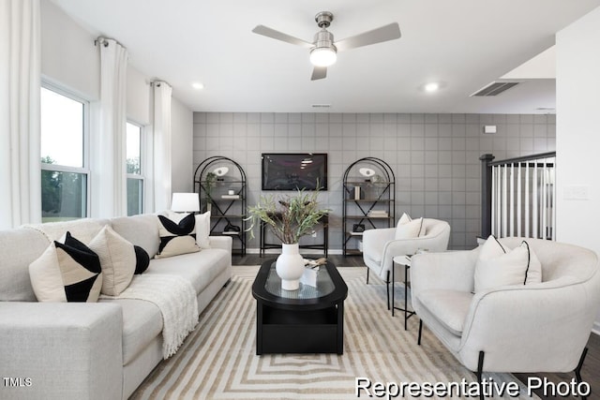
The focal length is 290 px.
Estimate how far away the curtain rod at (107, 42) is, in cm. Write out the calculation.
Opposite edges: (93, 42), (125, 47)
Physical size ≈ 31.6 cm
Size in pixels = √((125 - 93)² + (47 - 42)²) = 32 px
Depth = focal length × physical size / size in pixels = 290 × 31.6 / 32 = 286.4 cm
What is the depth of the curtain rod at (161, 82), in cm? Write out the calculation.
Opposite edges: (150, 84), (171, 85)
Physical size ≈ 29.1 cm
Size in pixels = √((171 - 150)² + (85 - 84)²) = 21 px
Depth = focal length × physical size / size in pixels = 290 × 29.1 / 21 = 401.9 cm
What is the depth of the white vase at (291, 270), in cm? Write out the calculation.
Opposite edges: (288, 243), (290, 291)
Physical size ≈ 34.0 cm
Size in pixels = √((290 - 288)² + (291 - 243)²) = 48 px
Depth = focal length × physical size / size in pixels = 290 × 34.0 / 48 = 205.4 cm
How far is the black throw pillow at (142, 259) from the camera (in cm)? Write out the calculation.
Opposite edges: (138, 245), (139, 274)
Physical size ≈ 21.5 cm
Size in pixels = √((139 - 138)² + (274 - 245)²) = 29 px
Depth = focal length × physical size / size in pixels = 290 × 21.5 / 29 = 215.0 cm
